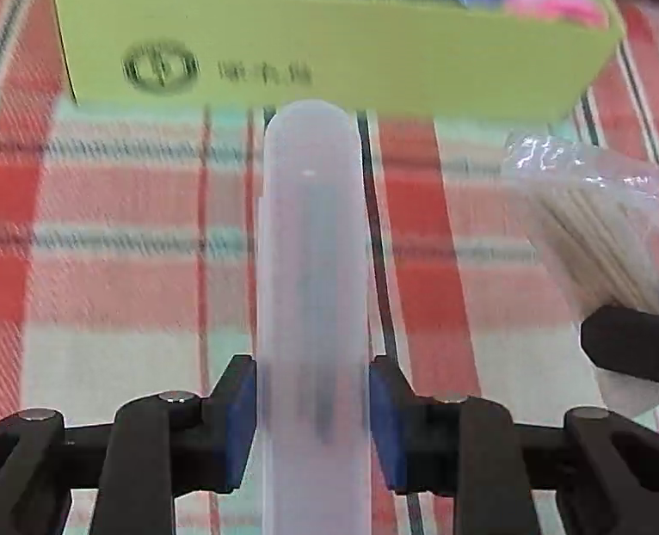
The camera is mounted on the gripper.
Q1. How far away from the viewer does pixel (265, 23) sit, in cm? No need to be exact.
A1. 26 cm

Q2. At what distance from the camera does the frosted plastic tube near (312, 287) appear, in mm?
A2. 154 mm

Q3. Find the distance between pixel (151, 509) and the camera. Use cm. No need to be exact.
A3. 7 cm

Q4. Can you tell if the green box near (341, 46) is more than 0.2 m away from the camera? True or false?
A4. true

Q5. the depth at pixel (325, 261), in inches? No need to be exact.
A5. 6 in

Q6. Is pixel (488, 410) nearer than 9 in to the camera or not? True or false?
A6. true

